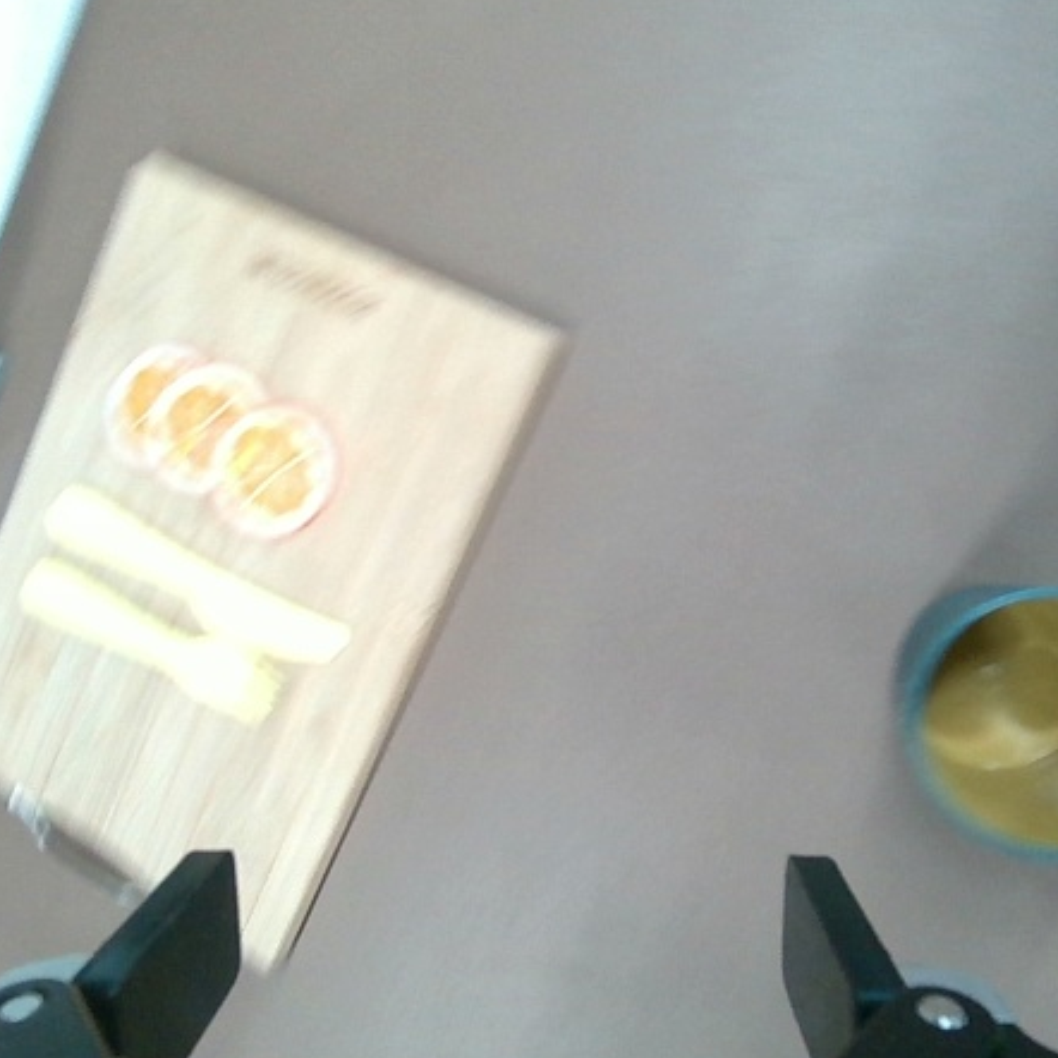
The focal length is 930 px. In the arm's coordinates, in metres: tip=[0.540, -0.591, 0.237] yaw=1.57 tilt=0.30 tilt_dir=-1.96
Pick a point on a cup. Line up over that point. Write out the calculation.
Cup: pixel (1056, 721)
Spot straight below the gripper: (702, 711)
Gap right in the picture ≈ 0.141 m
Gap up in the picture ≈ -0.002 m
Picture right, in the arm's axes = (cos(yaw), sin(yaw)) = (cos(1.57), sin(1.57)) = (0.001, 1.000)
Picture up, in the arm's axes = (-sin(yaw), cos(yaw)) = (-1.000, 0.001)
Move = gap right × picture right + gap up × picture up = 0.141 × (0.001, 1.000) + (-0.002) × (-1.000, 0.001) = (0.002, 0.141) m
Target = tip + move = (0.540, -0.591) + (0.002, 0.141) = (0.542, -0.450) m
Distance to move = √(0.002² + 0.141²) = 0.141 m
Lined up to begin with (within 0.02 m)? 0.141 ≥ 0.02, so no
